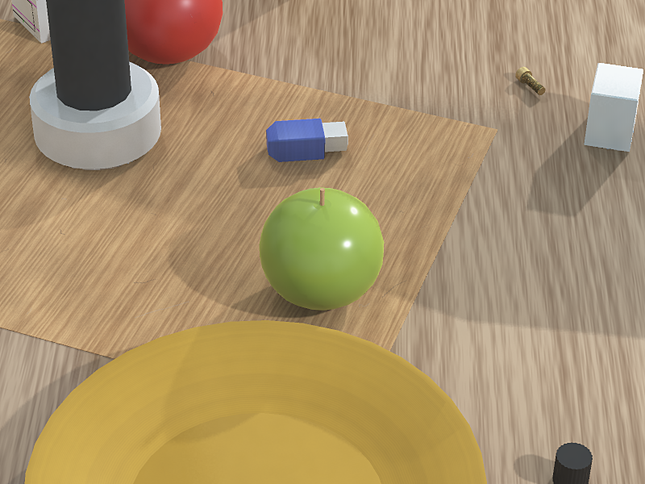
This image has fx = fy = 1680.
**Please determine how far apart the surface at <267, 331> and the bolt at <528, 79> are. Answer in mm.**
301 mm

**What distance separates the cap at <572, 465> from the camera? Answer in mm.**
808 mm

**Could you estimate how far the bolt at <528, 79> is from the camera? Answer in mm.**
1074 mm

**Is the camera more than 400 mm away from the block at <613, 106>? (yes/no)**
Yes

**How big is the depth gap between the plug at <305, 139> and the surface at <168, 464>? Answer in mm.**
183 mm

**How far off is the surface at <46, 123> from whoever took this picture? Answer in mm.**
992 mm

